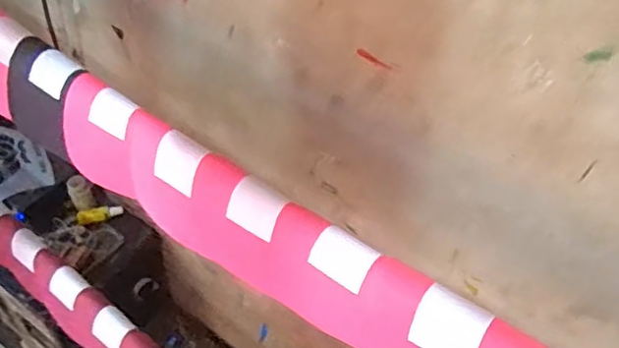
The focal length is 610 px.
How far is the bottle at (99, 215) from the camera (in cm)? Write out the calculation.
Edge pixels: (75, 219), (123, 210)
Real size ≈ 10.3 cm
Size in pixels = √((123 − 75)² + (219 − 210)²) = 49 px
Depth = focal length × real size / size in pixels = 610 × 10.3 / 49 = 128.2 cm
